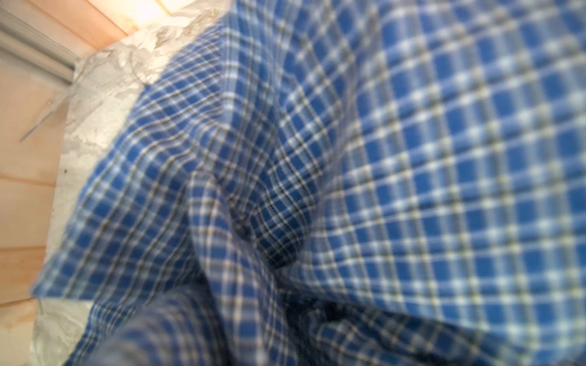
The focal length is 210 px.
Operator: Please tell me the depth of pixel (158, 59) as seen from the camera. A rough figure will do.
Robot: 7 in
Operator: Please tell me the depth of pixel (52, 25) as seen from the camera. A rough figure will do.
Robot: 9 in
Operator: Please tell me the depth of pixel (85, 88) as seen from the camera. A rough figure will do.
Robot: 9 in
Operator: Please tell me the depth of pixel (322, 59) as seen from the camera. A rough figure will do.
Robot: 2 in
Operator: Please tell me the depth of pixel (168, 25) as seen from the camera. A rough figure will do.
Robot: 7 in
